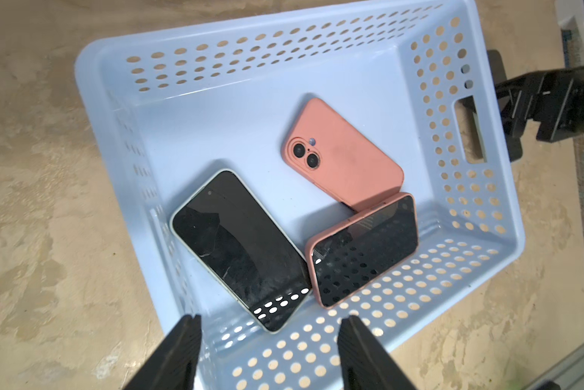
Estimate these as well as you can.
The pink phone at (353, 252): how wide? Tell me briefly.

roughly 2.7 inches

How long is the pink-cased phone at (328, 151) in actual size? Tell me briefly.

About 5.1 inches, I think.

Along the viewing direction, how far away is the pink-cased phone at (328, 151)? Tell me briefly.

Looks like 10.4 inches.

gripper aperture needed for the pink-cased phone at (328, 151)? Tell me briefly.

Probably around 2.9 inches.

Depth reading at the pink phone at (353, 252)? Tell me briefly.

About 10.3 inches from the camera.

